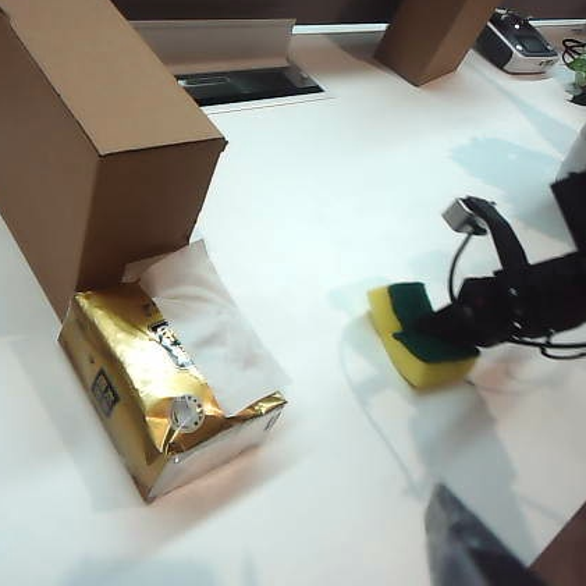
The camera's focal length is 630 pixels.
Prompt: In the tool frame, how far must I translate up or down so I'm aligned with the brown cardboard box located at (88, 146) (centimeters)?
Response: 4.4 centimeters down.

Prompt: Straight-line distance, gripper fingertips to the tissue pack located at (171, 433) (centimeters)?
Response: Approximately 29.7 centimeters.

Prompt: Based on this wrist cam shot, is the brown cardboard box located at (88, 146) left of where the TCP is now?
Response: Yep.

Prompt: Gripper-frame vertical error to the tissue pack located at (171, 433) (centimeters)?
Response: 20.0 centimeters down.

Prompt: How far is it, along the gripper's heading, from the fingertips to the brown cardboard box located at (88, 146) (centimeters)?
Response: Approximately 28.5 centimeters.

